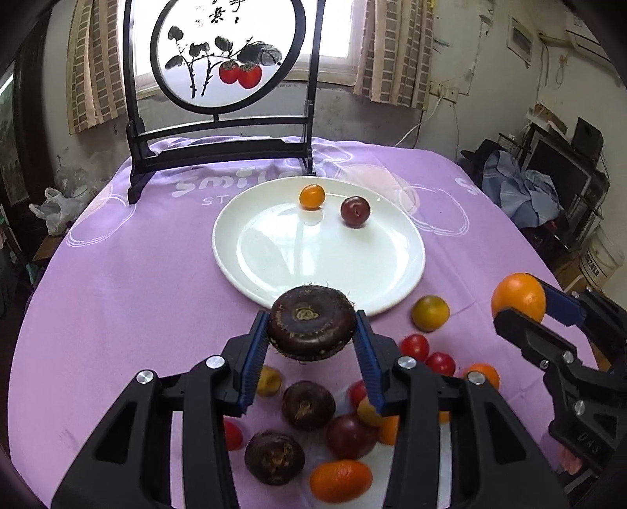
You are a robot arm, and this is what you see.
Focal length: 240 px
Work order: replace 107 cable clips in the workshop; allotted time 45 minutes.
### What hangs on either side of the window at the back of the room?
Checked curtains

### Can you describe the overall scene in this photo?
A black gripper holds a dark, round fruit-like object over a table covered with a purple cloth, while another gripper at the right holds an orange fruit. Small fruits in red, orange, yellow and dark brown lie on the table, and two more sit on a white plate. Behind the table are a window with checked curtains and a cluttered corner of the room.

### Find the distance between the black-framed round painted screen at pixel [223, 58] and the camera.
approx. 0.274 metres

### depth from camera for the purple tablecloth at pixel [117, 293]
approx. 0.218 metres

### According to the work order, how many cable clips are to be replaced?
The work order calls for 107 cable clips to be replaced.

